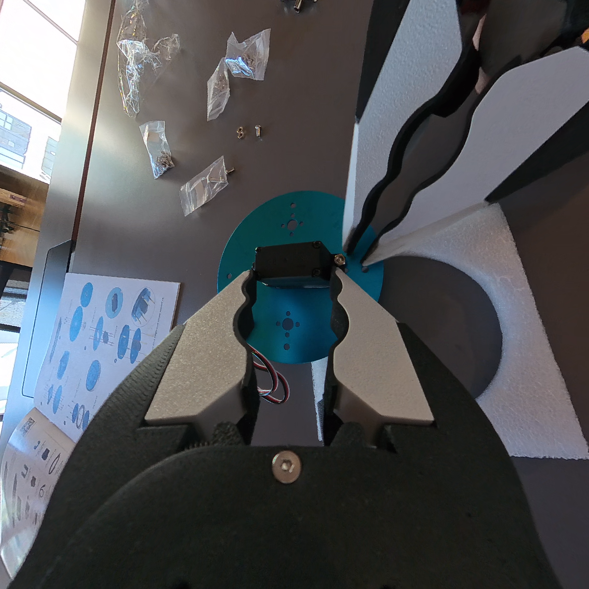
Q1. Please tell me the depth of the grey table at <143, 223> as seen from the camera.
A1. 314 mm

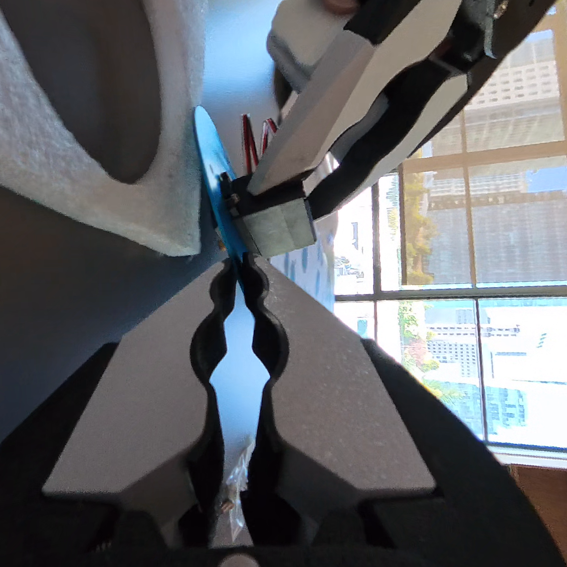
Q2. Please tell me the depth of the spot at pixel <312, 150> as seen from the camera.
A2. 156 mm

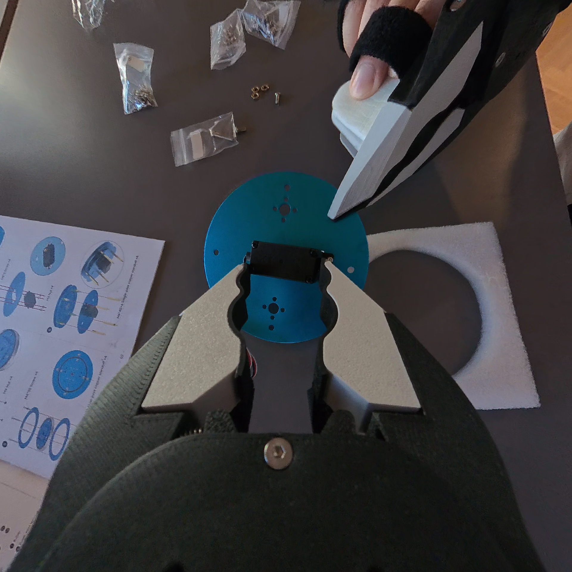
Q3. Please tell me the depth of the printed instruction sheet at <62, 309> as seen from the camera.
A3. 221 mm

